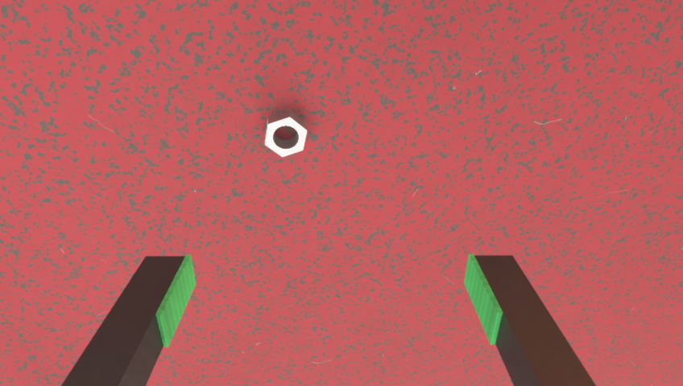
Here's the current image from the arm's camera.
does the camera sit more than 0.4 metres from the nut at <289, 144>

No

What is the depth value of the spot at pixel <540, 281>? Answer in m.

The camera is 0.318 metres from the spot at pixel <540, 281>.

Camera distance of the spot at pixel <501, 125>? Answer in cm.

Its depth is about 24.0 centimetres.

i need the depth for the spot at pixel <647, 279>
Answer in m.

The camera is 0.333 metres from the spot at pixel <647, 279>.

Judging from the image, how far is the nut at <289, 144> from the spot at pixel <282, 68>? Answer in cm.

About 3.8 centimetres apart.

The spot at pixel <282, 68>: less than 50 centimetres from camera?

Yes

